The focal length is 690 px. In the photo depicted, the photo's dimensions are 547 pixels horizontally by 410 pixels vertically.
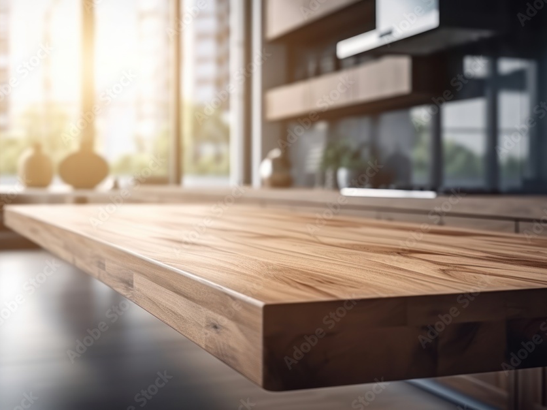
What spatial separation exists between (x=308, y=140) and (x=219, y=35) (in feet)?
6.21

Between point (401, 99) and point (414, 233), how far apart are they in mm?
2481

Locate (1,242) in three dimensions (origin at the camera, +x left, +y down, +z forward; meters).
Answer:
(2.22, 0.31, 5.62)

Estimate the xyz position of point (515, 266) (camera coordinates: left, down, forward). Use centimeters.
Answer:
(-27, 7, 78)

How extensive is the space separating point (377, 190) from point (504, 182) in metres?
0.56

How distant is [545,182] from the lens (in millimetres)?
2761

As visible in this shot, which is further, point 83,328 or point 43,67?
point 43,67

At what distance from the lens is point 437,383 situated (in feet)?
7.14

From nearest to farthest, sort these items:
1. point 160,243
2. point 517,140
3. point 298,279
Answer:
point 298,279 → point 160,243 → point 517,140

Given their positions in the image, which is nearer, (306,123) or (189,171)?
(306,123)

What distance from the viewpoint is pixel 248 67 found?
20.3ft

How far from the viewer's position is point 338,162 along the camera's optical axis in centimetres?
436

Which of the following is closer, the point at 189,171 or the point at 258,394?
the point at 258,394

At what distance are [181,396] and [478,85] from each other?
2.00 metres

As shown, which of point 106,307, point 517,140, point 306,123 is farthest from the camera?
point 306,123

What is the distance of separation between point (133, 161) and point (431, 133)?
3396 mm

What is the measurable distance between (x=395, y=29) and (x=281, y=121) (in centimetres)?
244

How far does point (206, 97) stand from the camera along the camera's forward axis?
6.39m

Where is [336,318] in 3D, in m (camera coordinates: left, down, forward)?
(-0.05, 0.09, 0.55)

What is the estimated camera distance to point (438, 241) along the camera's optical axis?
1.13 metres

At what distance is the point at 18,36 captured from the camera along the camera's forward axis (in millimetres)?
6045

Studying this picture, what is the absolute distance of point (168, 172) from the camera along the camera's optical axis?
20.9ft

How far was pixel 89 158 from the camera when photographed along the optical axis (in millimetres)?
5045
